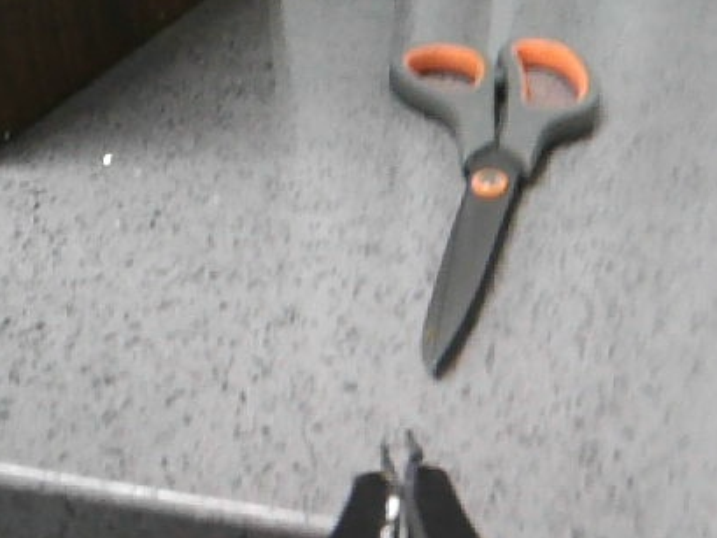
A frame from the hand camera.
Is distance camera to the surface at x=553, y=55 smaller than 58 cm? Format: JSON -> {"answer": true}
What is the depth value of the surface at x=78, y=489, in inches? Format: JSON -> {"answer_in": 7.0}
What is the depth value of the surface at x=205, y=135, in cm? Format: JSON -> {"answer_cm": 30.7}
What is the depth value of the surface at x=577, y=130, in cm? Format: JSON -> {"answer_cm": 30.7}
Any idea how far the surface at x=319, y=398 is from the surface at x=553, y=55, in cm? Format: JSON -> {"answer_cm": 21.4}
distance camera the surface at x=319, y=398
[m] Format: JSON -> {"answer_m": 0.199}
